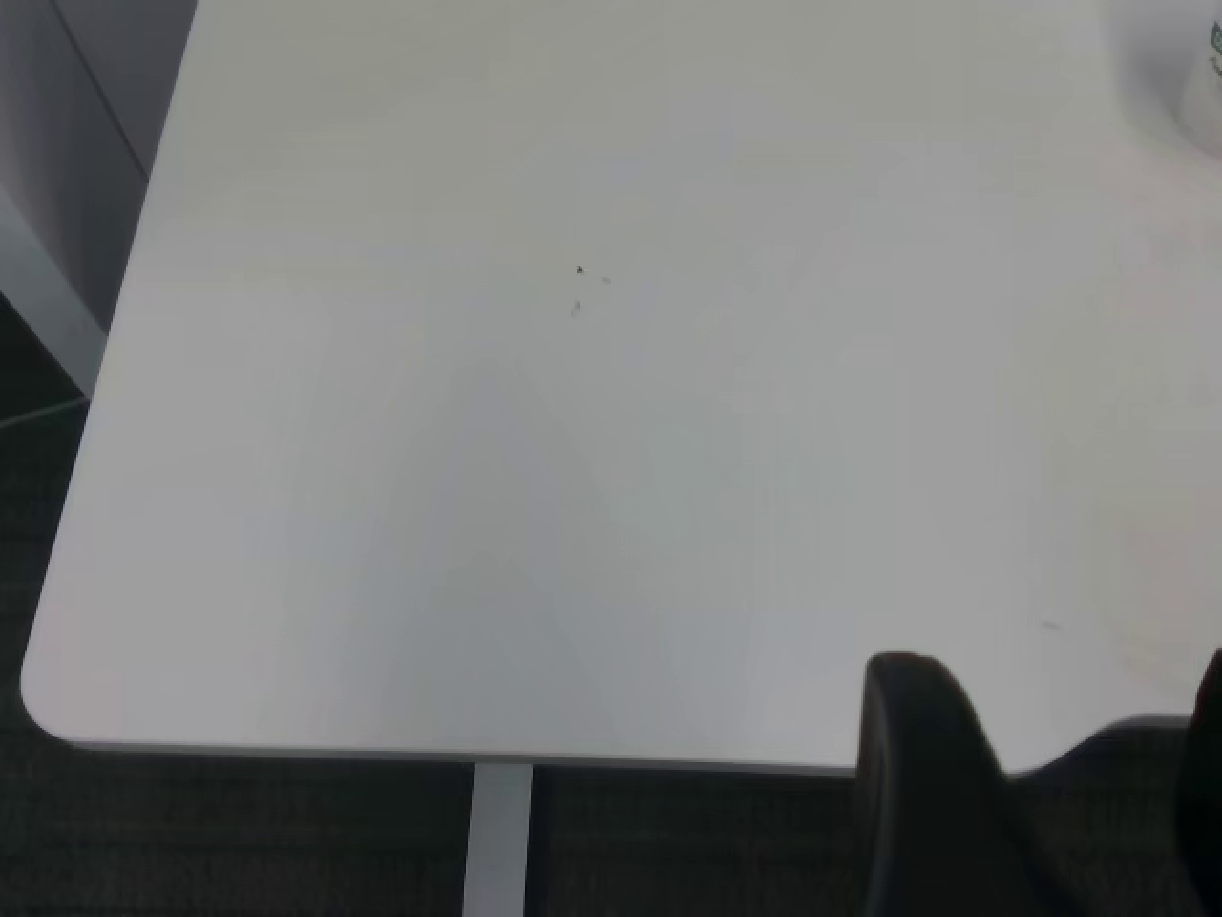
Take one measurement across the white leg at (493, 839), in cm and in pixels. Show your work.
True size ≈ 5.9 cm
Edges: (469, 838), (526, 842)
Size in pixels = √((526 − 469)² + (842 − 838)²) = 57 px
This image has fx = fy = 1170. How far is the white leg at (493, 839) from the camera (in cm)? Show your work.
Depth = focal length × true size / size in pixels = 1170 × 5.9 / 57 = 121.1 cm
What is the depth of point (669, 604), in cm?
49.6
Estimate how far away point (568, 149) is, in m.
0.608
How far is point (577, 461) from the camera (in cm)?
52.7
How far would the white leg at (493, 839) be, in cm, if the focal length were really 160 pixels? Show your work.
Depth = focal length × true size / size in pixels = 160 × 5.9 / 57 = 16.6 cm
